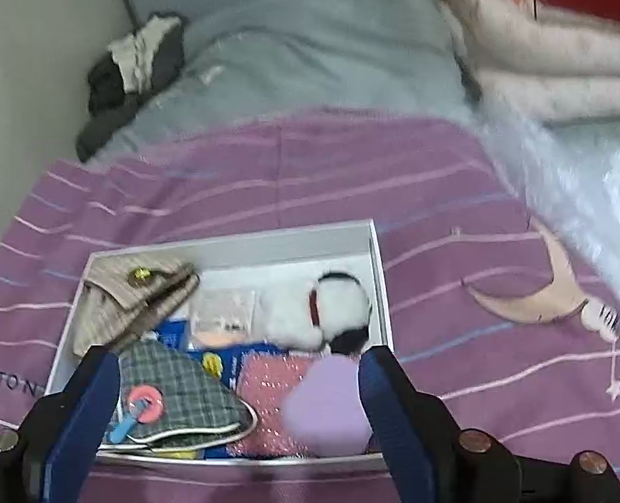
Depth to point x=470, y=453, please. Use cm. 7.6
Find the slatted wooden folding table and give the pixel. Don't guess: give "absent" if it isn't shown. absent
How far back from the lens is the green plaid pouch in cm? Don't guess: give "absent" if it isn't shown. 25.4
Give a pixel on the pink glittery cloth, and its distance along the optical axis in cm. Don't guess: give "absent" if it isn't shown. x=264, y=398, 28.7 centimeters
Please tell me the depth of the beige plaid pouch as seen from the camera. Use cm. Don't guess: give "absent" if it isn't shown. 33.7
